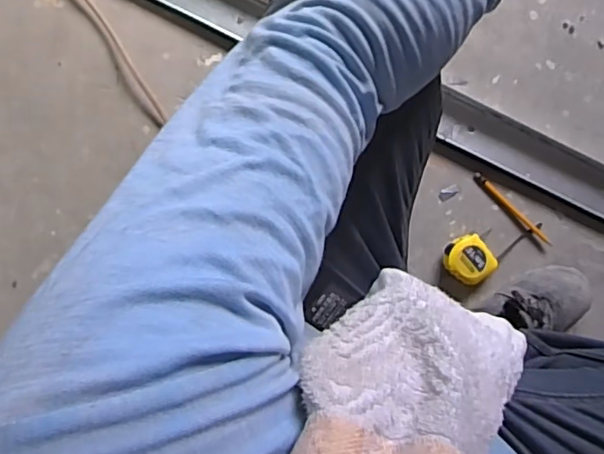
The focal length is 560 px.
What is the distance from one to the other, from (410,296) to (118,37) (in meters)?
0.73

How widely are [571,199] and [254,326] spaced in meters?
0.81

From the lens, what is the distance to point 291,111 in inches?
11.48

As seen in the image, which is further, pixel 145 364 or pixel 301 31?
pixel 301 31

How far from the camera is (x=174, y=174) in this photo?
0.26 metres

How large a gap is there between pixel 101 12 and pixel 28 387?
784 mm

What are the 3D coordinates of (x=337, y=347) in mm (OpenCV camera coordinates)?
(15, 51, 242)

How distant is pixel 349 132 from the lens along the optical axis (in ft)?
1.04

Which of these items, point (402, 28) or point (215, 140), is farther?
point (402, 28)

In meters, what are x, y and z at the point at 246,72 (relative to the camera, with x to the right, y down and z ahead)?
(-0.031, -0.086, 0.314)

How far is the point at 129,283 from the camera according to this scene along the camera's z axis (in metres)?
0.20

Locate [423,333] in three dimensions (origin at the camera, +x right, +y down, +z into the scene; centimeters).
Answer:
(5.2, 4.5, 24.1)

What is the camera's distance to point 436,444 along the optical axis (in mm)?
194

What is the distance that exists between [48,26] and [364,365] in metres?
0.80

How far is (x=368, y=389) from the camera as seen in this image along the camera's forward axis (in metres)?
0.22

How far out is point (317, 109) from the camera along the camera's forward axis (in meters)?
0.30

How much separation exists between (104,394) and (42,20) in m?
0.81

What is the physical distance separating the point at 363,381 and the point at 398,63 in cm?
20.9

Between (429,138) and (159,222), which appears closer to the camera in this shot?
(159,222)

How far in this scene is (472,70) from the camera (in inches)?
33.67

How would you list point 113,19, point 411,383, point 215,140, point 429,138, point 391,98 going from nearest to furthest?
point 411,383, point 215,140, point 391,98, point 429,138, point 113,19

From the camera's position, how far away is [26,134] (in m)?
0.84

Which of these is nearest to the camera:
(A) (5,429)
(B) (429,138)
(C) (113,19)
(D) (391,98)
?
(A) (5,429)
